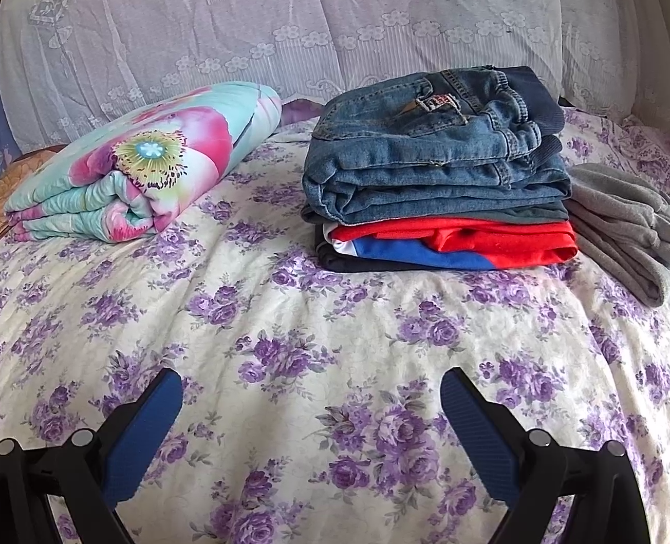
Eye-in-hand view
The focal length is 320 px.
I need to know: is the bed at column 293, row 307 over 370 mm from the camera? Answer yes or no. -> no
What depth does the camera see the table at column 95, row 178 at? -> not found
